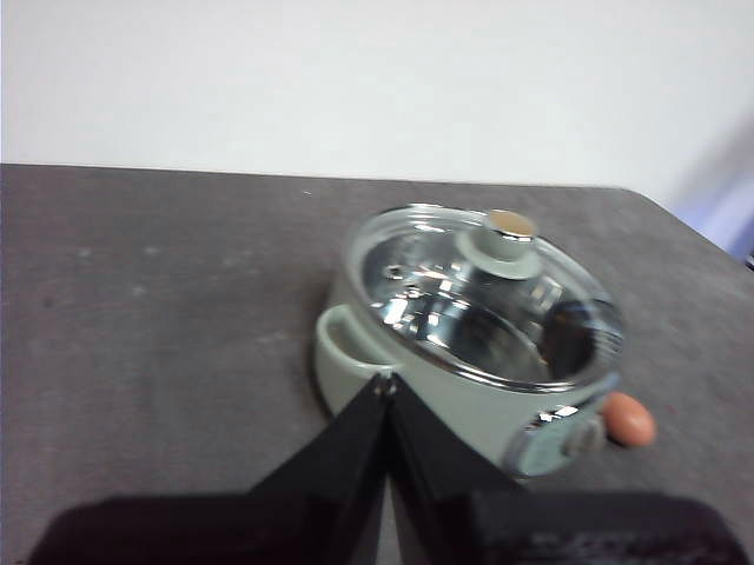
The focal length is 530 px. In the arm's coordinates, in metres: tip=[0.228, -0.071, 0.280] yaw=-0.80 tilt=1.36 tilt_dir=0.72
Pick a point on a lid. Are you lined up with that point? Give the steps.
Lid: pixel (438, 297)
Spot straight below the gripper: below the picture
Offset right in the picture ≈ 0.101 m
Offset up in the picture ≈ 0.347 m
Picture right, in the arm's axes = (cos(yaw), sin(yaw)) = (cos(-0.80), sin(-0.80)) = (0.697, -0.717)
Picture up, in the arm's axes = (-sin(yaw), cos(yaw)) = (0.717, 0.697)
Move = offset right * picture right + offset up * picture up = 0.101 * (0.697, -0.717) + 0.347 * (0.717, 0.697) = (0.319, 0.169) m
New position = tip + move = (0.228, -0.071) + (0.319, 0.169) = (0.547, 0.098) m
Distance to move = sqrt(0.319^2 + 0.169^2) = 0.361 m
Lined up (within 0.02 m)? 0.361 >= 0.02, so no
